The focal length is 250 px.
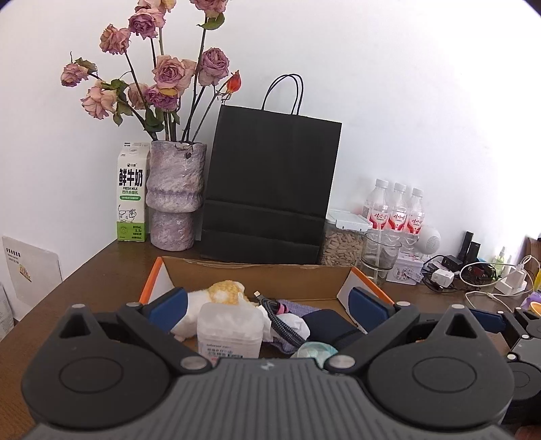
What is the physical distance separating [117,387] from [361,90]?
69.8 centimetres

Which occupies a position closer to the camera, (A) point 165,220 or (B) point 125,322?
(B) point 125,322

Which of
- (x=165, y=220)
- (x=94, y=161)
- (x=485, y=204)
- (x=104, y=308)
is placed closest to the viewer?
(x=104, y=308)

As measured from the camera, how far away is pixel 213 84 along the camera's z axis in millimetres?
405

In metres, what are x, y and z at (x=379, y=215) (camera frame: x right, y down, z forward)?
(0.275, -0.029, 0.587)

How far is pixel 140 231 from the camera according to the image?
21.59 inches

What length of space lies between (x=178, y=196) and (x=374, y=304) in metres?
0.468

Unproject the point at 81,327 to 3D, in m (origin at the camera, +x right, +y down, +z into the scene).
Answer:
(-0.072, 0.039, 0.072)

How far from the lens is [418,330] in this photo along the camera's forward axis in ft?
0.262

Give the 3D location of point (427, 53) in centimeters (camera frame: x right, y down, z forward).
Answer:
(47.7, -51.8, 50.8)

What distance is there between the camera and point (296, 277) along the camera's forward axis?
415 mm

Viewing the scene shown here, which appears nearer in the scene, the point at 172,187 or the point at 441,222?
the point at 172,187

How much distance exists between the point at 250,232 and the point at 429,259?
529 mm

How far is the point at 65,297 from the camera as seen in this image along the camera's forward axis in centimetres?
30.2

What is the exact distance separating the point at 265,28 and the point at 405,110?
42.9 cm

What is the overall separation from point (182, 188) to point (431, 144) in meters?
0.674

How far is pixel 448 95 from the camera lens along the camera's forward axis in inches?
21.46

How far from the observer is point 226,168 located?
0.499m

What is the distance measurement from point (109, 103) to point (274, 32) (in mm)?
433

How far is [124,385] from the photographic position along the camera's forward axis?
0.044 metres

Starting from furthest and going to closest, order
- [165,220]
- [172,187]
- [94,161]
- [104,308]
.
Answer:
[94,161] → [165,220] → [172,187] → [104,308]

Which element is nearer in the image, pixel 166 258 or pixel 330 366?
pixel 330 366

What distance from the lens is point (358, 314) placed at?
12.4cm
